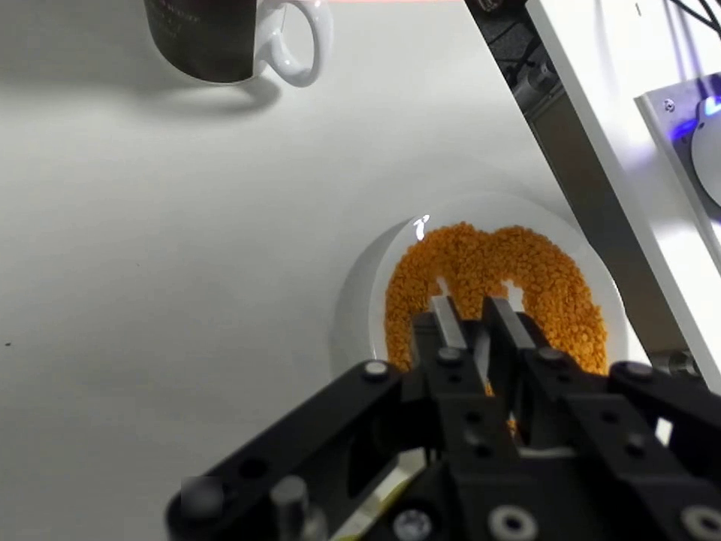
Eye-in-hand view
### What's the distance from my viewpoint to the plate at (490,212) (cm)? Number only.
36.2

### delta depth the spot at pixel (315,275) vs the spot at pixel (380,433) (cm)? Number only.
22.3

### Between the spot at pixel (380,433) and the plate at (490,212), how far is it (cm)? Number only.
26.9

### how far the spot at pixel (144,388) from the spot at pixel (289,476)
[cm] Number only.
24.0

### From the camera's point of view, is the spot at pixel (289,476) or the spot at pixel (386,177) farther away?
spot at pixel (386,177)

